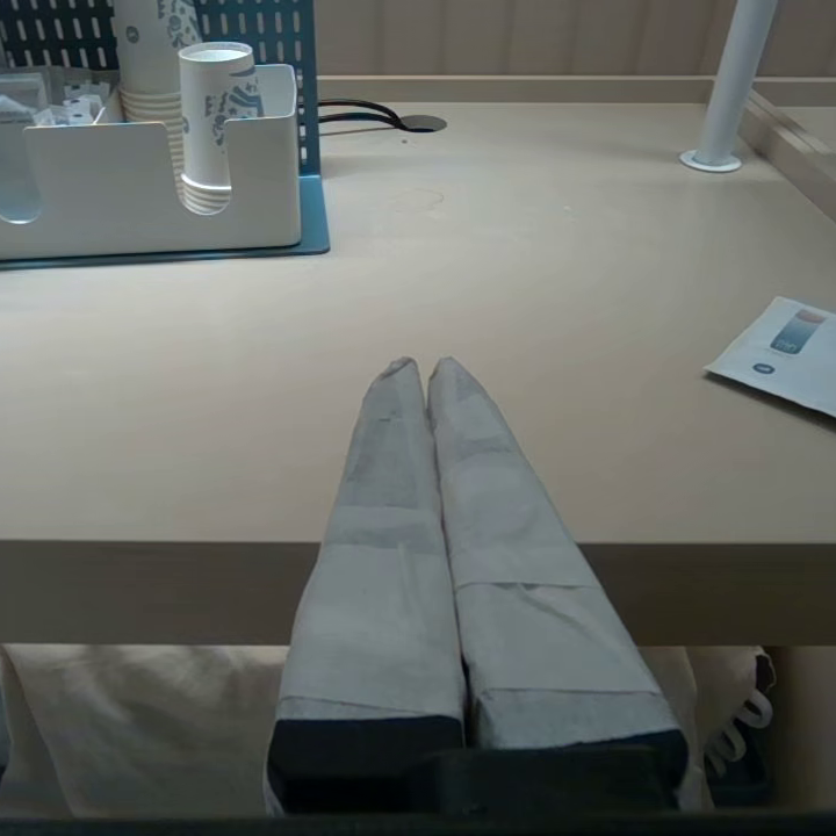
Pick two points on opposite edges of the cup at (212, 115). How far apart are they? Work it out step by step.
Actual span ≈ 5.9 cm
Endpoints: (183, 117), (264, 112)
Apparent span = √((264 - 183)² + (117 - 112)²) = 81 px
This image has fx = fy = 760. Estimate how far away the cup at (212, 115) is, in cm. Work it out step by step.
Depth = focal length · actual span / apparent span = 760 · 5.9 / 81 = 55.4 cm
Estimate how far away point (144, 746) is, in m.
0.720
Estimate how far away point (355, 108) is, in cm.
87.2
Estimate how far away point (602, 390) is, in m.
0.464
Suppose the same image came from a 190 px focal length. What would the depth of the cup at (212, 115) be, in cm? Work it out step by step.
Depth = focal length · actual span / apparent span = 190 · 5.9 / 81 = 13.8 cm
